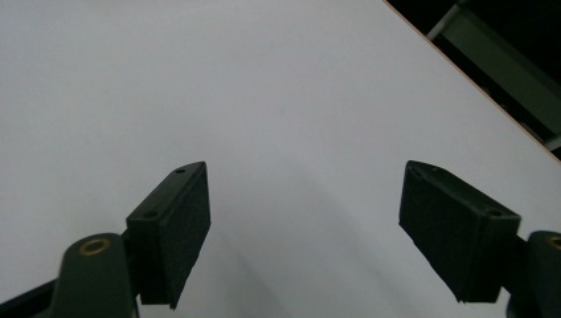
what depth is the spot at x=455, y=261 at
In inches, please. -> 3.0 inches
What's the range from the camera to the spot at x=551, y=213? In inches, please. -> 10.5 inches
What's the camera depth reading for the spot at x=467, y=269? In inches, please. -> 2.8 inches
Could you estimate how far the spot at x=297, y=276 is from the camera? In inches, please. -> 6.0 inches
